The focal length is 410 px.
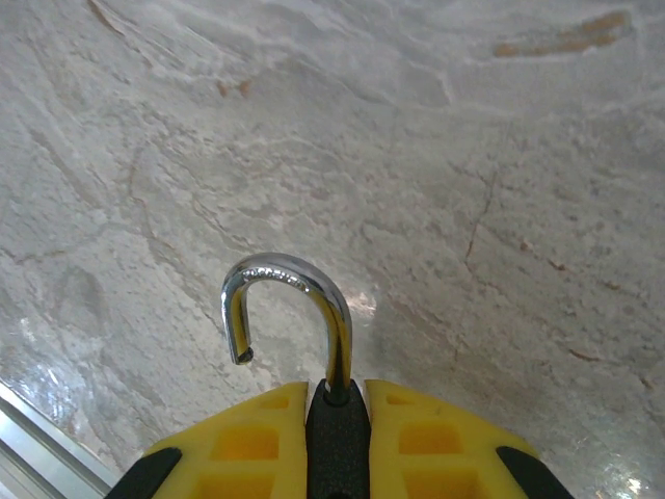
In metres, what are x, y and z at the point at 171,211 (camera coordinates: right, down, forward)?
(-0.053, -0.013, 0.133)

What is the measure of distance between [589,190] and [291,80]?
0.075 m

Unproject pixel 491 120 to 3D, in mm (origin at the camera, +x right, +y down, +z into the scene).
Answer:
(35, -28, 88)

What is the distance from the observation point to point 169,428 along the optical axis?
0.154 m

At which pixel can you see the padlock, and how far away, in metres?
(338,435), 0.076 metres

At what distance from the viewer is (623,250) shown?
82mm

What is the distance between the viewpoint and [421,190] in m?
0.097

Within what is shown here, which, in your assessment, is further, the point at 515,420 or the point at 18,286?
the point at 18,286

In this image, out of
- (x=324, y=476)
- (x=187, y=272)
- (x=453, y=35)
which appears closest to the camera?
(x=324, y=476)

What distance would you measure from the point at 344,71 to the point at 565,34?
48 millimetres

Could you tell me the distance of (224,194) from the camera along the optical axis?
0.402 feet

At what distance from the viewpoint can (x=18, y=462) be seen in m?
0.216

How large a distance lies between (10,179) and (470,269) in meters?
0.188

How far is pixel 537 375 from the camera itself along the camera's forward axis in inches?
3.66

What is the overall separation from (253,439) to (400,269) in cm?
5.2

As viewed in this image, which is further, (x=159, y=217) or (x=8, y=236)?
(x=8, y=236)

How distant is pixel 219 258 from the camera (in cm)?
12.7

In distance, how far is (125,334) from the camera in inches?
6.09
